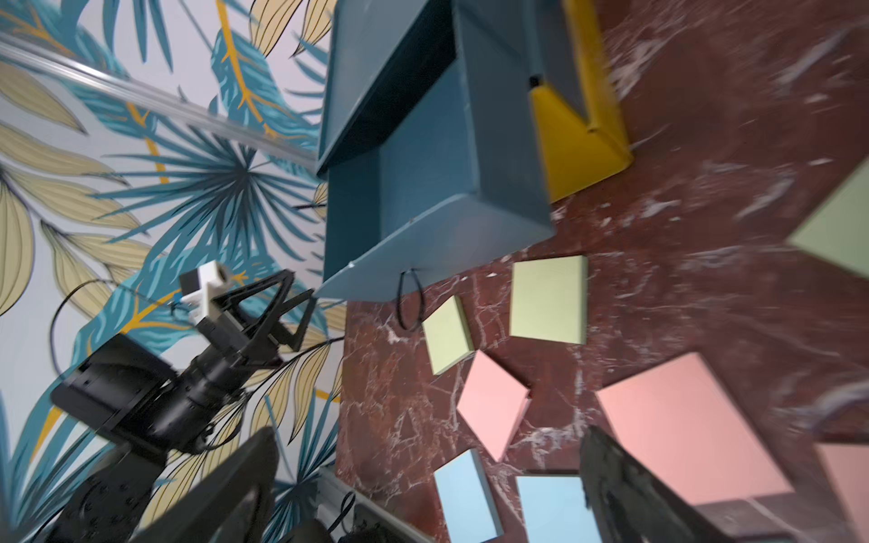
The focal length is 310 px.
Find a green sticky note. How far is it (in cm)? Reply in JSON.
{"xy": [547, 297], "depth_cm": 31.2}
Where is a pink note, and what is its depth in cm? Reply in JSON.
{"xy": [677, 421], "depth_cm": 21.4}
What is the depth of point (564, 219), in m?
0.323
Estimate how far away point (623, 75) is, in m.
0.295
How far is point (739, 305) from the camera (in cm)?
20.5
